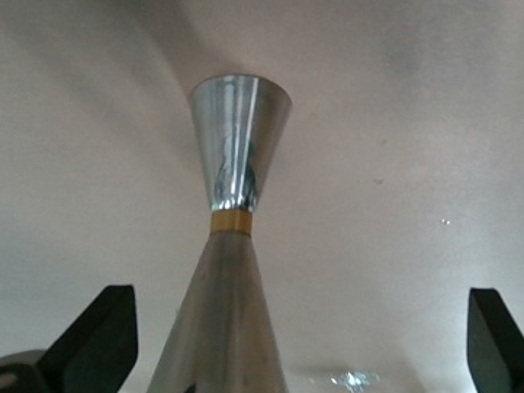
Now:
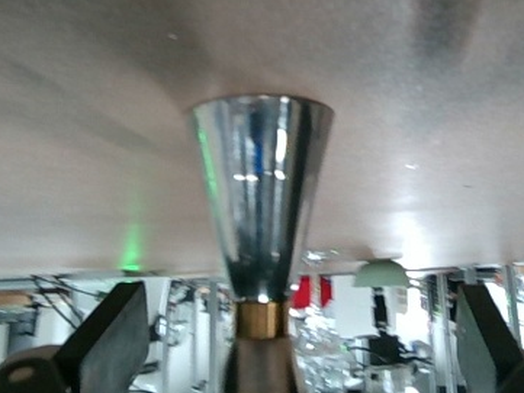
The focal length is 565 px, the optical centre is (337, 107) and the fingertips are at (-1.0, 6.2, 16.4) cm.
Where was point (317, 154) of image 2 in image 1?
[278, 128]
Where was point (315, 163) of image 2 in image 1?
[278, 135]
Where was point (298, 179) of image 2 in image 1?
[262, 138]
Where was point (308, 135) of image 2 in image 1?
[271, 110]
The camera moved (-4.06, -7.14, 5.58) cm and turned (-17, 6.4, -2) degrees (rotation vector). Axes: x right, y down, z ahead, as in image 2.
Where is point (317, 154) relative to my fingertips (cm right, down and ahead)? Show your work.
In image 1: (278, 128)
Lens distortion: small
Without the rotation = (278, 128) rotated by (17, -6.4, 2) degrees = (212, -48)
Disparity in y = -48 − 154 = -202 px
Pixels from centre = -48 − 107 = -155 px
Depth = (focal length × move down − pixels from centre × move ahead) / disparity = (565 × (-7.14) − (-155) × 5.58) / (-202) = (-4034.1 − (-864.9)) / (-202) = -3169.2 / (-202) = 15.7 cm
Right of the camera = (x − centre x) × depth / focal length = (317 − 337) × 15.7 / 565 = -0.6 cm
Down from the camera = (y − centre y) × depth / focal length = (154 − 107) × 15.7 / 565 = 1.3 cm
From the fingertips = (right, down, depth) − fingertips = (-0.6, 1.3, 15.7) − (-1.0, 6.2, 16.4) = (0.4, -4.9, -0.7) cm
Would closing now pinch that exact spot? no
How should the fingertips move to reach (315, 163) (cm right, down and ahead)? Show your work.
In image 1: (278, 135)
Lens distortion: small
Without the rotation = (278, 135) rotated by (17, -6.4, 2) degrees = (212, -40)
Disparity in y = -40 − 163 = -203 px
Pixels from centre = -40 − 107 = -147 px
Depth = (focal length × move down − pixels from centre × move ahead) / disparity = (565 × (-7.14) − (-147) × 5.58) / (-203) = (-4034.1 − (-820.26)) / (-203) = -3213.84 / (-203) = 15.8 cm
Right of the camera = (x − centre x) × depth / focal length = (315 − 337) × 15.8 / 565 = -0.6 cm
Down from the camera = (y − centre y) × depth / focal length = (163 − 107) × 15.8 / 565 = 1.6 cm
From the fingertips = (right, down, depth) − fingertips = (-0.6, 1.6, 15.8) − (-1.0, 6.2, 16.4) = (0.4, -4.6, -0.6) cm
Would closing now pinch that exact spot? no
